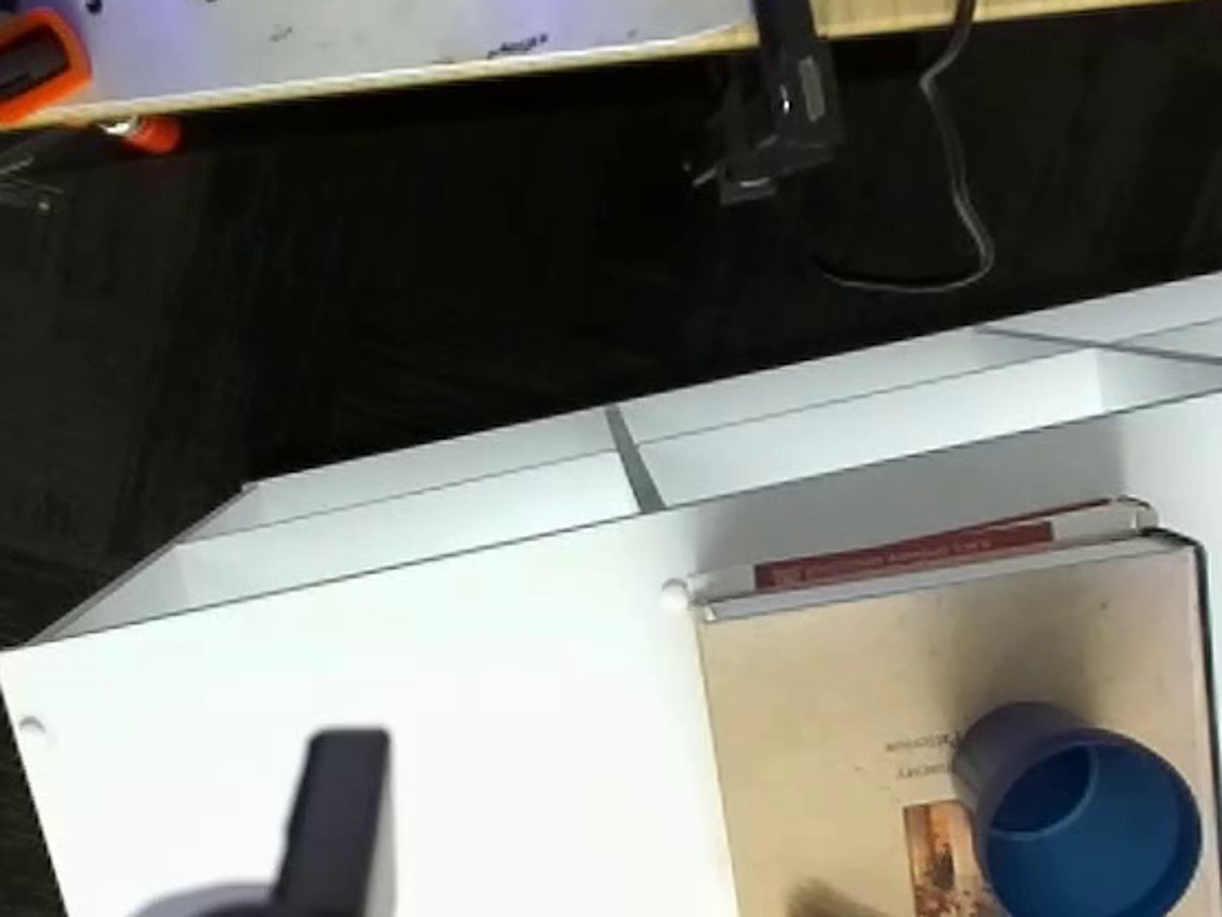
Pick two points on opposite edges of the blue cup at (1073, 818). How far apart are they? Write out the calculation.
Actual size ≈ 7.9 cm
Edge pixels: (977, 849), (1186, 783)
Size in the image = sqrt((1186 - 977)^2 + (849 - 783)^2) = 219 px
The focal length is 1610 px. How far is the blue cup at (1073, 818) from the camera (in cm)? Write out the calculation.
Distance = focal length * actual size / size in the image = 1610 * 7.9 / 219 = 58.1 cm
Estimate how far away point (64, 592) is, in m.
1.355
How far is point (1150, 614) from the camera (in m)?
0.617
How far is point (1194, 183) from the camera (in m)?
1.273
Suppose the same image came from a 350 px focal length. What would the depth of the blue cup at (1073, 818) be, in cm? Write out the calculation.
Distance = focal length * actual size / size in the image = 350 * 7.9 / 219 = 12.6 cm
